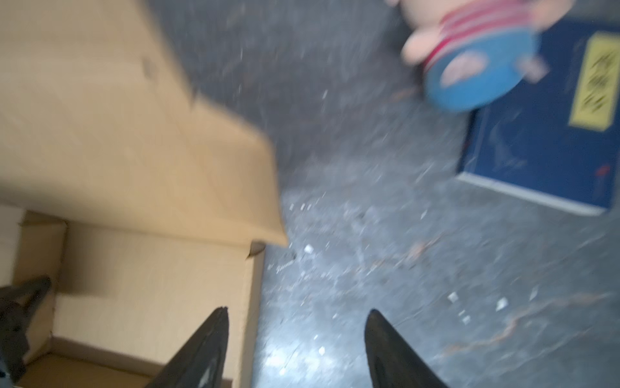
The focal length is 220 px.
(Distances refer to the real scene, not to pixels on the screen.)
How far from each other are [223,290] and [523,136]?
1.201ft

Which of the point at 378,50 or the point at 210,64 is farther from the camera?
the point at 210,64

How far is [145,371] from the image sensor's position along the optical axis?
0.865ft

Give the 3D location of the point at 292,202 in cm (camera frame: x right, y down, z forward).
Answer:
(-0.5, 0.9, 26.2)

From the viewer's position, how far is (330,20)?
0.909ft

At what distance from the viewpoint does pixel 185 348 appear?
0.230 feet

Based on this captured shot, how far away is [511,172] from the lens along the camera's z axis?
0.23m

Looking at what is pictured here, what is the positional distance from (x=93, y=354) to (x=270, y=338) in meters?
0.23

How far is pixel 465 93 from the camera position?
0.20 meters

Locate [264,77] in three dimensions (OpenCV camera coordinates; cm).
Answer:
(-4.0, -14.1, 28.1)

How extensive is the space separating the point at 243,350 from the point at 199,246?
0.403 feet

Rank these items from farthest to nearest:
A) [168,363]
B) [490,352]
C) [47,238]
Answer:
[47,238], [490,352], [168,363]

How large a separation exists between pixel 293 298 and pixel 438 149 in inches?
9.10

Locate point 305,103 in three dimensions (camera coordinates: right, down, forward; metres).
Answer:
(0.012, -0.106, 0.271)

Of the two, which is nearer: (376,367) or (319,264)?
(376,367)

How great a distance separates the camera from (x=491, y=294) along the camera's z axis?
22.8cm

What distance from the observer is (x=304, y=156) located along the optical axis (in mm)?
266

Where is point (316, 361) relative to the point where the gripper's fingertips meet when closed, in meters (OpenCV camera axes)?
(0.024, 0.125, 0.148)

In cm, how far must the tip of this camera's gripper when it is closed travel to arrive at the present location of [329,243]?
16.3

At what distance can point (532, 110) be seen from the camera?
22.9 cm

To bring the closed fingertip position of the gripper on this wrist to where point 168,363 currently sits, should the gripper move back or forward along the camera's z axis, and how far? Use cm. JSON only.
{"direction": "back", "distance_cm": 3.0}

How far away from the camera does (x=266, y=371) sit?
248 mm

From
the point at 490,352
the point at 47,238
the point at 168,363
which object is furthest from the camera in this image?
the point at 47,238

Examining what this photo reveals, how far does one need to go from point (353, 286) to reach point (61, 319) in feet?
1.24

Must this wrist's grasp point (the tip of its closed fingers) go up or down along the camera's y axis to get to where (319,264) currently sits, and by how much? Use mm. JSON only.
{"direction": "down", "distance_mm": 25}

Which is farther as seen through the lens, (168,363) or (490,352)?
(490,352)
